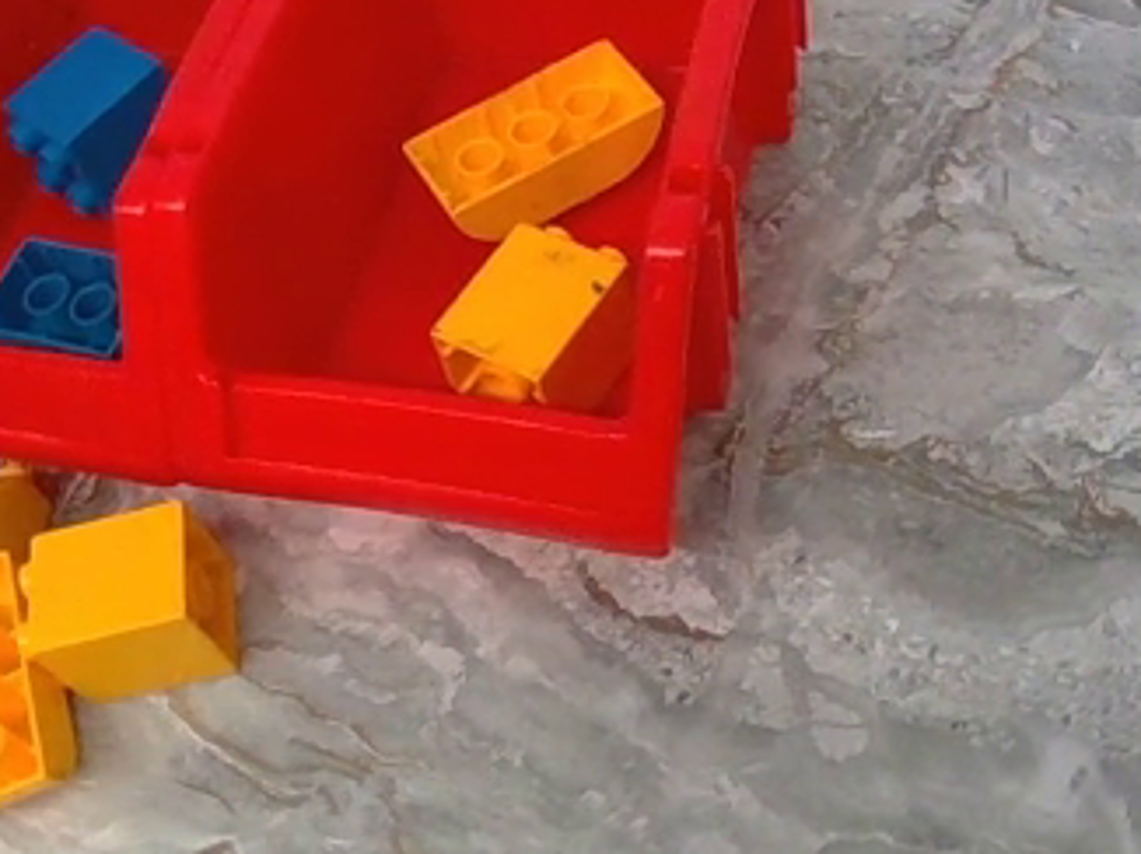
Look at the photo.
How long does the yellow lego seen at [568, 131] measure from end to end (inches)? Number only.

2.4

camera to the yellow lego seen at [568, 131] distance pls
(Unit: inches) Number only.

14.2

